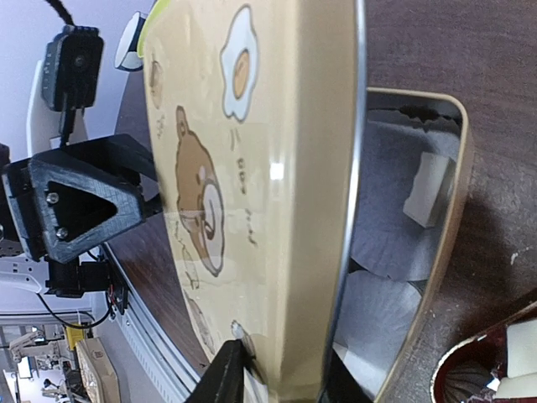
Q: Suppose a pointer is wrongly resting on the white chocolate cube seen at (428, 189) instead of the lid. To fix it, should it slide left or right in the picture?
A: left
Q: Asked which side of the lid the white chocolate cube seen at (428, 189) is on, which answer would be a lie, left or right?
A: left
